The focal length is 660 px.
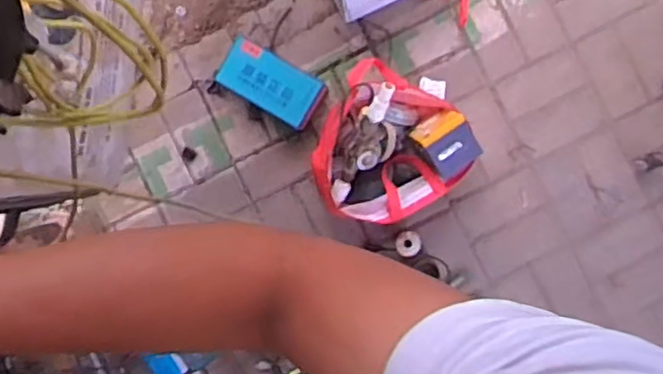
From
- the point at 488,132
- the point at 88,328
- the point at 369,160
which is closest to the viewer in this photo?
the point at 88,328

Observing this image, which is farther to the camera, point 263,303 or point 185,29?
point 185,29

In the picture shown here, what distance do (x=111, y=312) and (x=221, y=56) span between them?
1.147 meters

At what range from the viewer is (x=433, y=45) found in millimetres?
1434

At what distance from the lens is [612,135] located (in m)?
1.438

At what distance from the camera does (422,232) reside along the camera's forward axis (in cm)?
143.2

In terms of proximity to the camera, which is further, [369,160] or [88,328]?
[369,160]

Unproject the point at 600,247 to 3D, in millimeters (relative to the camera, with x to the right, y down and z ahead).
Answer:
(590, 133, 1440)

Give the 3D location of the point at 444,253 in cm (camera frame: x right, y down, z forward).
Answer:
(24.9, 14.7, 144.7)

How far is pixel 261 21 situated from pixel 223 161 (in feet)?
1.071

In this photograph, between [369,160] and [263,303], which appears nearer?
[263,303]

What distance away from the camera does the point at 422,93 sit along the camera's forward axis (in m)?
1.392

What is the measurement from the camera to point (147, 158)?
1483mm

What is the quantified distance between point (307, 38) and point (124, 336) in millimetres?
1186

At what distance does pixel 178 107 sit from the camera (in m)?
1.473

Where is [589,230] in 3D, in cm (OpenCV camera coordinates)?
(57.0, 9.6, 144.8)

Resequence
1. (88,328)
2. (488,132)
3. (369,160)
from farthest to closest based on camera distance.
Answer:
1. (488,132)
2. (369,160)
3. (88,328)

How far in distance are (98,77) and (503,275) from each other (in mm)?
932

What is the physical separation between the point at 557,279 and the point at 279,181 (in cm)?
65.3

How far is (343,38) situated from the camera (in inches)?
58.02

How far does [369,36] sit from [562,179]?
1.746 feet

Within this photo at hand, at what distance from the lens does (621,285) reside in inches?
56.46

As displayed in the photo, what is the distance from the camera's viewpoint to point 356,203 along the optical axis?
4.451 feet
